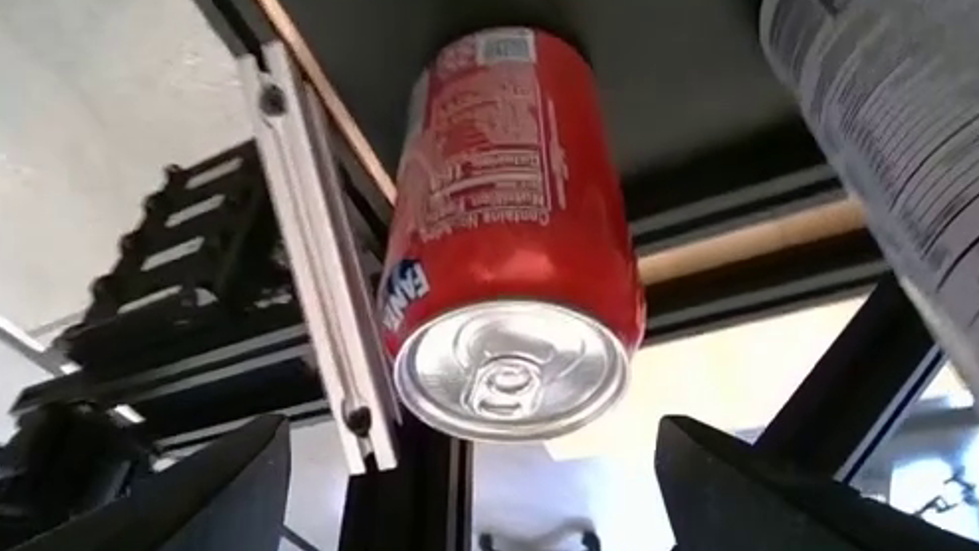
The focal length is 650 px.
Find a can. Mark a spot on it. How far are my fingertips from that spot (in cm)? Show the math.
Where the fingertips would meet: at (475, 444), depth ≈ 10.9 cm
Can: at (510, 282), depth ≈ 13.8 cm
Ahead = object depth − fingertip depth = 13.8 − 10.9 = 2.9 cm
Right of the fingertips ≈ 1.0 cm
Down from the fingertips ≈ -3.0 cm
Total distance = √(ahead² + right² + down²) = √(2.9² + 1.0² + (-3.0)²) = 4.3 cm
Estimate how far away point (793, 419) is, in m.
0.167
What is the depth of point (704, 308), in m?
0.266
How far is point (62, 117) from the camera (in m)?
1.107
